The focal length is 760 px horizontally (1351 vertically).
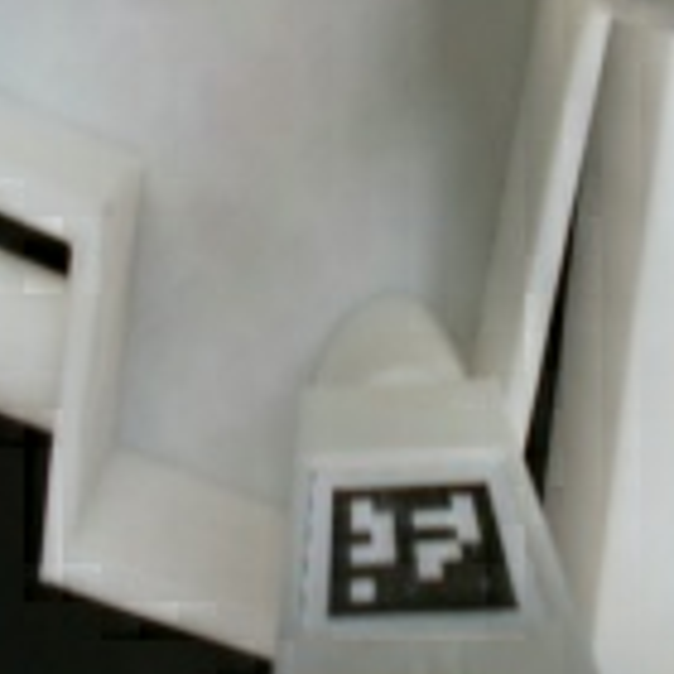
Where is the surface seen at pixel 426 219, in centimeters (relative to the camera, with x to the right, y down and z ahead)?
(1.6, -1.2, 13.9)

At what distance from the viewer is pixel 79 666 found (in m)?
0.153

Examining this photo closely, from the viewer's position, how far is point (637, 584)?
0.406 ft

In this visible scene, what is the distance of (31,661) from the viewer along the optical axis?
152 millimetres

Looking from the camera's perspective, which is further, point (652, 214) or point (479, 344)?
point (479, 344)

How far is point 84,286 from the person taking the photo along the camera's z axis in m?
0.118

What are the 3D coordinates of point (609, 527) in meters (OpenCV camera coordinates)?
(0.045, 0.018, 0.122)

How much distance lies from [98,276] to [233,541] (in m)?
0.035

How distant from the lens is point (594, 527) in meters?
0.125

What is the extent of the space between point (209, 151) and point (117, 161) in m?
0.015

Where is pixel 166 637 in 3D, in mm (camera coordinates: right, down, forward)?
(-34, 34, 152)

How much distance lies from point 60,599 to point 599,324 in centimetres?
10.5

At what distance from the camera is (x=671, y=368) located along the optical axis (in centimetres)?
11.8

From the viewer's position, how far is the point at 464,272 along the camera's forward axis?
0.140 meters

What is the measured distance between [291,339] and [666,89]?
6.8cm

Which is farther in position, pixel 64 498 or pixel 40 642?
pixel 40 642

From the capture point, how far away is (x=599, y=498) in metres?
0.125

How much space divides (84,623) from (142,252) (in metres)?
0.044

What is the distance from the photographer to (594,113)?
0.414ft

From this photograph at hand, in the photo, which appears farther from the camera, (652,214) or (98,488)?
(98,488)

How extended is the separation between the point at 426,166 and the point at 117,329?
0.187 feet
